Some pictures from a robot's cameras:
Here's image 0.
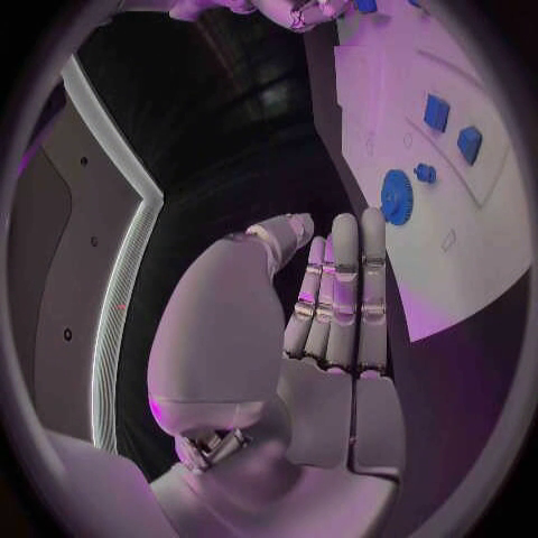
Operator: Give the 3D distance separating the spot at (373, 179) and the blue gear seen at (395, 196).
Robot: About 4 inches
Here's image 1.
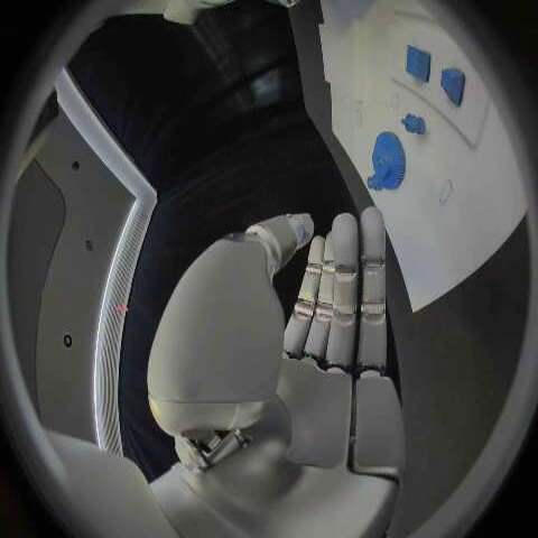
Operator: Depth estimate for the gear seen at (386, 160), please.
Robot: About 5 inches
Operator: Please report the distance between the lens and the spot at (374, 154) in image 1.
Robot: About 6 inches
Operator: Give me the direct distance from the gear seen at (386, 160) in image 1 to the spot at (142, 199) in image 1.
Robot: About 78 inches
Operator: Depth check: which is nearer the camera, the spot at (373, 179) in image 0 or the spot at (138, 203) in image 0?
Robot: The spot at (373, 179) in image 0
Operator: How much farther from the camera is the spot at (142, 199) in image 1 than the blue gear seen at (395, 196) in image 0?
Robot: 43 inches
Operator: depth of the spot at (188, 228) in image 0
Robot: About 44 inches
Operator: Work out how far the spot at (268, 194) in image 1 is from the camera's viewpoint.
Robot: About 34 inches
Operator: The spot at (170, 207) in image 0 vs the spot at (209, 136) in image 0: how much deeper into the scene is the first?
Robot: About 11 inches
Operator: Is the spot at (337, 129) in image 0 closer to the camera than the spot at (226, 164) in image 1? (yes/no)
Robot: Yes
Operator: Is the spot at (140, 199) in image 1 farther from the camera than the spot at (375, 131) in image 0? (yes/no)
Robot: Yes
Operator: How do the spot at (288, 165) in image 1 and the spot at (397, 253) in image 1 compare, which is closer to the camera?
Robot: The spot at (397, 253) in image 1
